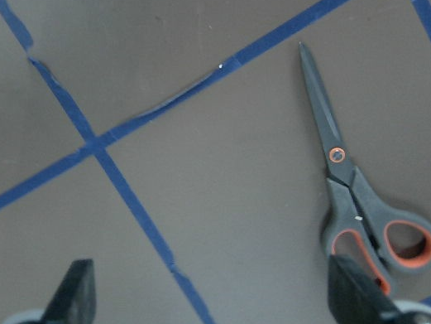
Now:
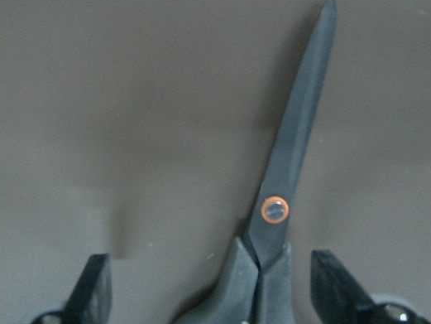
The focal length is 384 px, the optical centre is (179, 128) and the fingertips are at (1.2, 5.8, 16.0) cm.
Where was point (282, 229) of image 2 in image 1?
[346, 161]
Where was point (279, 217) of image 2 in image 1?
[341, 157]
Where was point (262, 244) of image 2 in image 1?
[342, 174]
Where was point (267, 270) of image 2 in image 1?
[352, 185]
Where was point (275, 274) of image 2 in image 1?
[357, 185]
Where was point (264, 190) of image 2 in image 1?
[326, 148]
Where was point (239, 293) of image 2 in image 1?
[344, 204]
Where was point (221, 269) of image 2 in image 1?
[329, 198]
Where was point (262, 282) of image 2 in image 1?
[353, 192]
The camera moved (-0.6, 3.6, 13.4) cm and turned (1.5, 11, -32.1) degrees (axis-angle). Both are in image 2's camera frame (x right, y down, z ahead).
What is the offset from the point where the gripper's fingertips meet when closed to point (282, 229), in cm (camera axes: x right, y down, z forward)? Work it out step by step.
Same point in image 1: (346, 161)
Lens distortion: small
Without the rotation = (346, 161) rotated by (-1.5, -11, 32.1) degrees = (226, 229)
Shift in x = 226 − 282 = -56 px
Pixels from centre = 226 − 179 = 47 px
Depth = (focal length × move right − pixels from centre × move ahead) / shift = (384 × (-0.6) − 47 × 13.4) / (-56) = (-230.4 − 629.8) / (-56) = -860.2 / (-56) = 15.4 cm
Right of the camera = (x − centre x) × depth / focal length = (282 − 179) × 15.4 / 384 = 4.1 cm
Down from the camera = (y − centre y) × depth / focal length = (229 − 128) × 15.4 / 384 = 4.1 cm
From the fingertips = (right, down, depth) − fingertips = (4.1, 4.1, 15.4) − (1.2, 5.8, 16.0) = (2.9, -1.7, -0.6) cm
Would closing now pinch that exact spot? maybe
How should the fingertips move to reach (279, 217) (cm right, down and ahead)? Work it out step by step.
Same point in image 1: (341, 157)
Lens distortion: small
Without the rotation = (341, 157) rotated by (-1.5, -11, 32.1) degrees = (224, 223)
Shift in x = 224 − 279 = -55 px
Pixels from centre = 224 − 179 = 45 px
Depth = (focal length × move right − pixels from centre × move ahead) / shift = (384 × (-0.6) − 45 × 13.4) / (-55) = (-230.4 − 603) / (-55) = -833.4 / (-55) = 15.2 cm
Right of the camera = (x − centre x) × depth / focal length = (279 − 179) × 15.2 / 384 = 4.0 cm
Down from the camera = (y − centre y) × depth / focal length = (217 − 128) × 15.2 / 384 = 3.5 cm
From the fingertips = (right, down, depth) − fingertips = (4.0, 3.5, 15.2) − (1.2, 5.8, 16.0) = (2.8, -2.3, -0.8) cm
Would closing now pinch that exact spot? no
